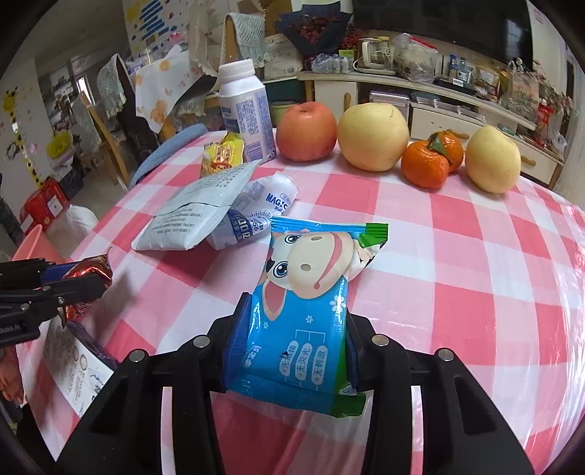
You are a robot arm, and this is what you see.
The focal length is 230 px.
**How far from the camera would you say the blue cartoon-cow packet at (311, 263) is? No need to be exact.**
Estimated at 4 in.

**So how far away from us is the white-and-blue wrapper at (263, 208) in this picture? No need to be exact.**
Somewhere near 7 in.

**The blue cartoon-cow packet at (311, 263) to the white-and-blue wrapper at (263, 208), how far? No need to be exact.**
I'd say 4 in.

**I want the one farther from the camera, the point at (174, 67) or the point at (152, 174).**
The farther one is the point at (174, 67).

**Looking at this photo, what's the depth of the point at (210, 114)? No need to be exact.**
Looks like 54 in.

